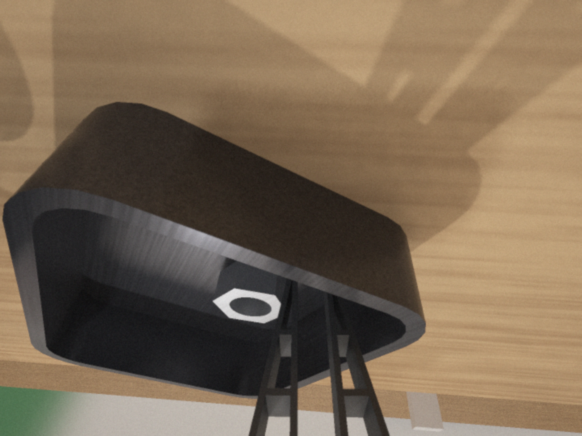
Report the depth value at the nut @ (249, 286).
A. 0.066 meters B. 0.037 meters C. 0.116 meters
C. 0.116 meters
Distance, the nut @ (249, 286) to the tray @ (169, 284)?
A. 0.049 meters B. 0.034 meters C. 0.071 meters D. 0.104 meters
A. 0.049 meters
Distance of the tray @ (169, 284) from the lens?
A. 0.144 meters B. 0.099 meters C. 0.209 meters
A. 0.144 meters
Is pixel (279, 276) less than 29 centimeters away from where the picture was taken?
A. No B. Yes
B. Yes
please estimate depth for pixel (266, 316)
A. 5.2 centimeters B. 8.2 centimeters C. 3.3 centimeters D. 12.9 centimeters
D. 12.9 centimeters
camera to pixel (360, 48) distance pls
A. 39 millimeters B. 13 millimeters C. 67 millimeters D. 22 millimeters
C. 67 millimeters
